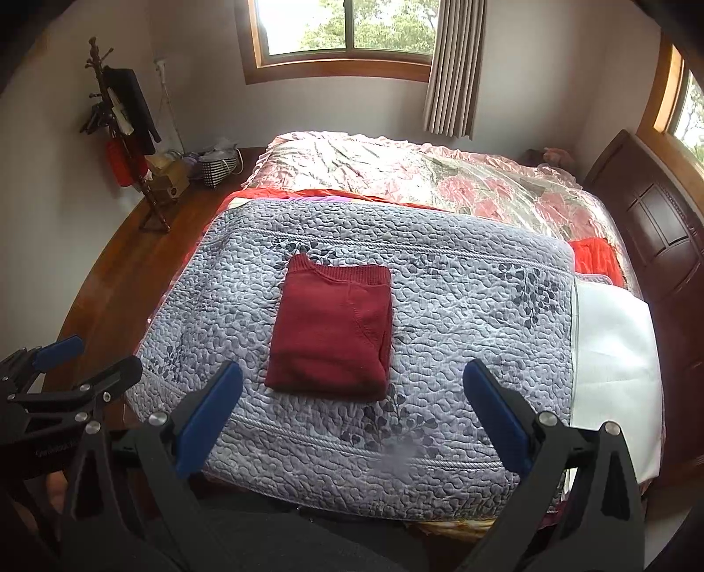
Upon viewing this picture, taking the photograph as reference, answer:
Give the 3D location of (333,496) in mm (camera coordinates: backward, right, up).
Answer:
(-418, -42, -399)

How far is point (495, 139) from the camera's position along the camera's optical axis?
165.0 centimetres

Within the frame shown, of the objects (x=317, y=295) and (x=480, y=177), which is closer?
(x=317, y=295)

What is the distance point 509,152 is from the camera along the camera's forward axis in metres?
1.70

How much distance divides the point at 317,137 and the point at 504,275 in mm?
1339

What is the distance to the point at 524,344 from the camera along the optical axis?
21.03 inches

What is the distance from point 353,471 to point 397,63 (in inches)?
84.79

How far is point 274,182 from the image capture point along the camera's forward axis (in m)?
1.21

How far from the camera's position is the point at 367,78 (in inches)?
58.12

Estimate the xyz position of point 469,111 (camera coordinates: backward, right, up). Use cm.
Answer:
(-141.4, 78.4, 124.2)

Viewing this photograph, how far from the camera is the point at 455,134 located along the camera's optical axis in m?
1.60

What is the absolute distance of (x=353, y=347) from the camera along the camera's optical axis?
19.97 inches

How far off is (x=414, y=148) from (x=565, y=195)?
89.1 cm

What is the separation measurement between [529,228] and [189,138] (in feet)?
9.42

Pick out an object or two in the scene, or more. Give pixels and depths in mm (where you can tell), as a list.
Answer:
- grey quilted blanket (462, 317): 581 mm
- dark red sweater (334, 335): 526 mm
- white sheet (612, 348)
- red cloth (594, 257)
- pink floral bedspread (418, 176): 1231 mm

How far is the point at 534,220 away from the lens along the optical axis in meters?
1.03

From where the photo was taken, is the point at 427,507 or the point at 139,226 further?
the point at 139,226

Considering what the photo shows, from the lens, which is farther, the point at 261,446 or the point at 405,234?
the point at 405,234
